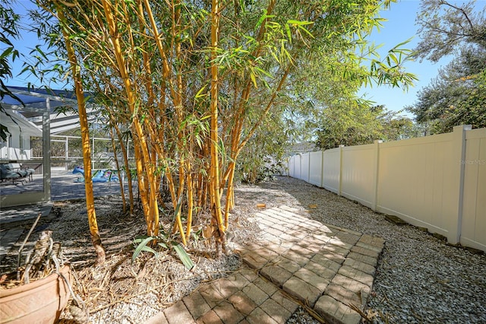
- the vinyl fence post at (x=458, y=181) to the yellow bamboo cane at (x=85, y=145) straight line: 5.3 m
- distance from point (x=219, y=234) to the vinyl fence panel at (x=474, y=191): 3.8 m
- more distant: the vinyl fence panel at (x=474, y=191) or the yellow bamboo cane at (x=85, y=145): the vinyl fence panel
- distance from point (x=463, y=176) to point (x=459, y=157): 0.3 m
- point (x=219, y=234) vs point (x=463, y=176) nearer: point (x=219, y=234)
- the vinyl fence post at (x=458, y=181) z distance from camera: 3.6 m
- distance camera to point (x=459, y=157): 3.6 m
